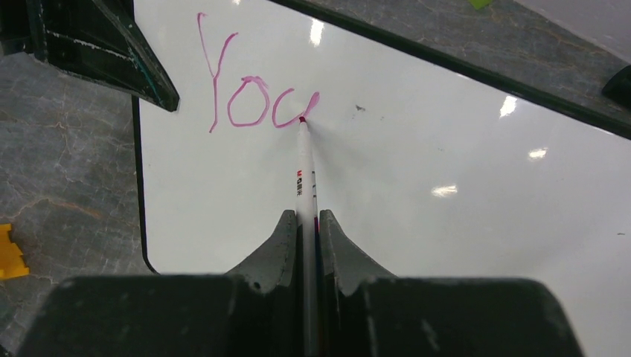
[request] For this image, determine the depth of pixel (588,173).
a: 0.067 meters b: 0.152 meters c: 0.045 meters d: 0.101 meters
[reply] b
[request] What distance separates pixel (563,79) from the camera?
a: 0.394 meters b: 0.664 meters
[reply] a
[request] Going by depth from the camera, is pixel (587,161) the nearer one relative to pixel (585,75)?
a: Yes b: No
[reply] a
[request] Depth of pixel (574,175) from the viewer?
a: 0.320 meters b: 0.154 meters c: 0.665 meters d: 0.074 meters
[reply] b
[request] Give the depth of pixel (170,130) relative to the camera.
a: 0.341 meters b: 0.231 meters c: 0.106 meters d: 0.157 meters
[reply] b
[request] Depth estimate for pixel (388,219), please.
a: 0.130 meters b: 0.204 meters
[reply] b
